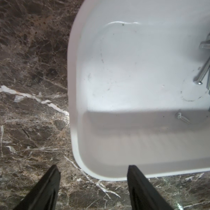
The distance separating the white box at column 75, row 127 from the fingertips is 1.5 in.
